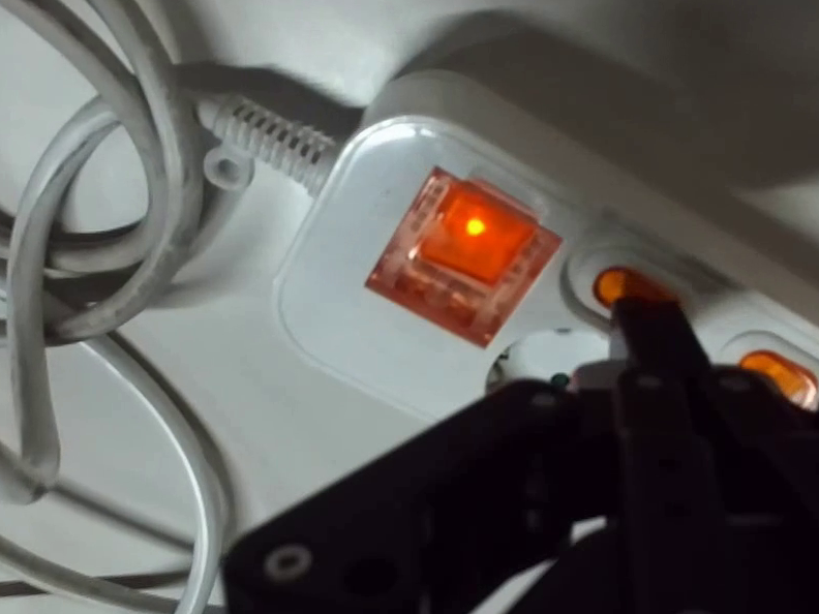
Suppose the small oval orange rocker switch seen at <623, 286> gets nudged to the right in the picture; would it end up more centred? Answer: no
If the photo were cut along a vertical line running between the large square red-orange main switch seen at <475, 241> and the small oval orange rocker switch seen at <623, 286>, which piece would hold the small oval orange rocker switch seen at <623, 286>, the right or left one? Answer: right
